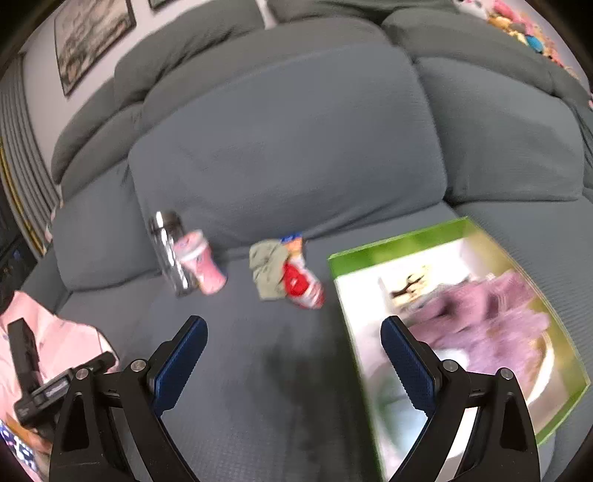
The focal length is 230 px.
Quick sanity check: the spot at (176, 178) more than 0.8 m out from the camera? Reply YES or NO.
NO
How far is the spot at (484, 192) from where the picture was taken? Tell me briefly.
Close to 0.357 m.
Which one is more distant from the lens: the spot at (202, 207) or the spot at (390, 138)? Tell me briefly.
It would be the spot at (202, 207).
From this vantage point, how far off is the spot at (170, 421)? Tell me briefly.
It's 0.210 m away.
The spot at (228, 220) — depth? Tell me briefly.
It's roughly 0.421 m from the lens.
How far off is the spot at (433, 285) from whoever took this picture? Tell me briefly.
Its depth is about 0.235 m.
